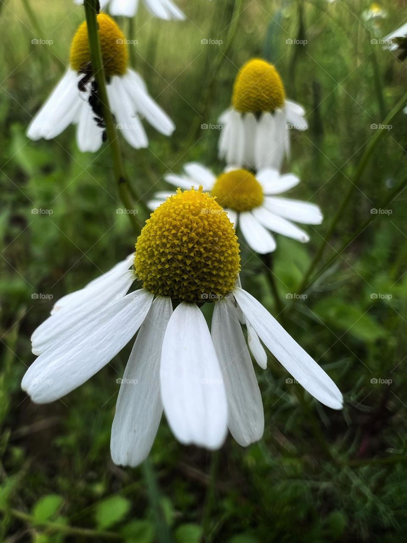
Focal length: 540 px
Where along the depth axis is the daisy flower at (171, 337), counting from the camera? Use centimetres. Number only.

4.1

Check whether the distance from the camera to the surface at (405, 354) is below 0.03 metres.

no

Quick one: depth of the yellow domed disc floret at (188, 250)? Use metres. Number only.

0.044

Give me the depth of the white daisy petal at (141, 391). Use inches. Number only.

1.6

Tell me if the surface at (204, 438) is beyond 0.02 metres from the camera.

yes

